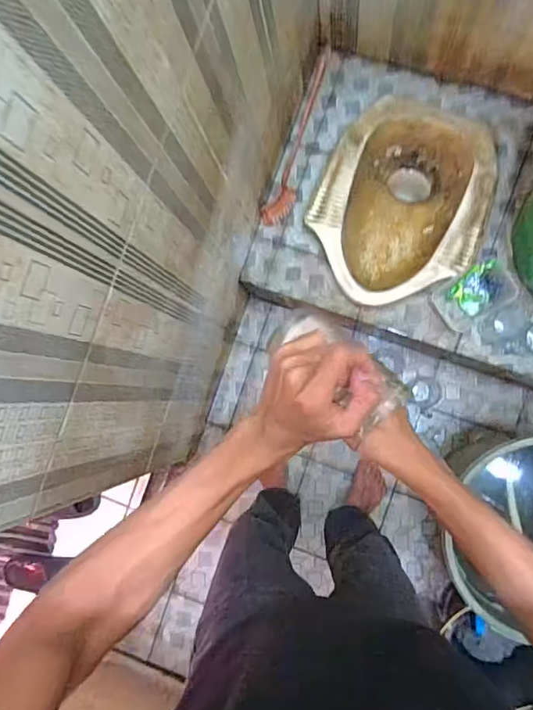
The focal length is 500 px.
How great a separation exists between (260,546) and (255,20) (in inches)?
35.22

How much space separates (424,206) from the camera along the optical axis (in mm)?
1286

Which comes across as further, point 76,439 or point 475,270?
point 475,270

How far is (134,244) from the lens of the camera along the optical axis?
0.713m

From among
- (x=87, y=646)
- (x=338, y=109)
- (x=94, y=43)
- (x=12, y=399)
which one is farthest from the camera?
(x=338, y=109)

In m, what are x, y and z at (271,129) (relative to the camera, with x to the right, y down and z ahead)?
(0.013, -0.506, 1.147)

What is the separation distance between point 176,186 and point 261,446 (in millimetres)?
523

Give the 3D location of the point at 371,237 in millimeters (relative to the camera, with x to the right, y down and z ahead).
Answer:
(266, -294, 1259)

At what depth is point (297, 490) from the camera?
4.560 feet

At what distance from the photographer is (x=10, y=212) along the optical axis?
0.473m

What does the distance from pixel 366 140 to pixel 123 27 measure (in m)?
0.773

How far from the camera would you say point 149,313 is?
825mm

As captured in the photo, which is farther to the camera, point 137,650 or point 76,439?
point 137,650

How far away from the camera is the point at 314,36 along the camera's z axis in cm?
120.1

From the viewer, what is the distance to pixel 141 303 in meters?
0.792

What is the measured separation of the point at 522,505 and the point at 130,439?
100.4 centimetres

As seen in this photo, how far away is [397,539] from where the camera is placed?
134.5cm

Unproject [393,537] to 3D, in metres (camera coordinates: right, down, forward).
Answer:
(0.354, 0.510, 1.344)

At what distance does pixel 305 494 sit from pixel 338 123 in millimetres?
988

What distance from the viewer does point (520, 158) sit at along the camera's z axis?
1.188m

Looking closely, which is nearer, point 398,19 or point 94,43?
point 94,43

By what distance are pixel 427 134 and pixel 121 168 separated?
89.0 cm

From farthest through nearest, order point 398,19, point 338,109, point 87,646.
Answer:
point 338,109 > point 398,19 > point 87,646
